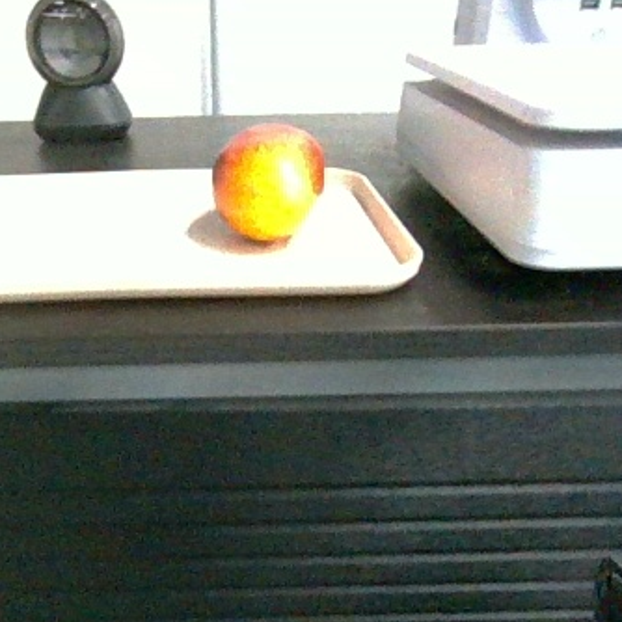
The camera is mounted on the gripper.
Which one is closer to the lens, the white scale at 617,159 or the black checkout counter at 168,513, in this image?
The white scale
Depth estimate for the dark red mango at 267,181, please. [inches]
15.8 in
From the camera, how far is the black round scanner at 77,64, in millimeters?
715 mm
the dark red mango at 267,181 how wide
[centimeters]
6.0 cm
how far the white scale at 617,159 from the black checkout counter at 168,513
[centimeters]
26.1 cm
